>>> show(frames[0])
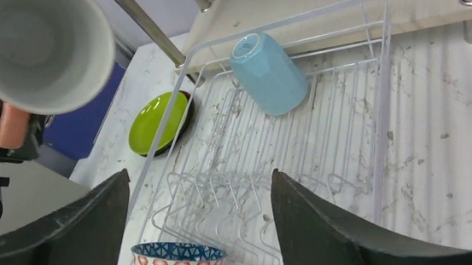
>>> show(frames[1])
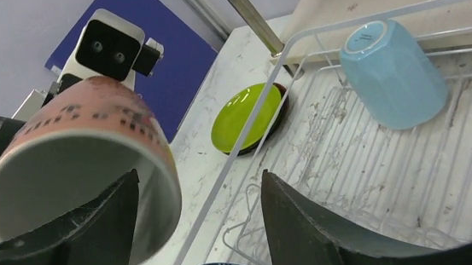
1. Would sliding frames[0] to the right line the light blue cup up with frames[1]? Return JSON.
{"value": "yes"}
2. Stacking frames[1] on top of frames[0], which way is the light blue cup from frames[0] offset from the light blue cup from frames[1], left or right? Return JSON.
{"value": "left"}
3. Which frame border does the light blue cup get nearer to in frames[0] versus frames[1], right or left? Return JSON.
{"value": "left"}
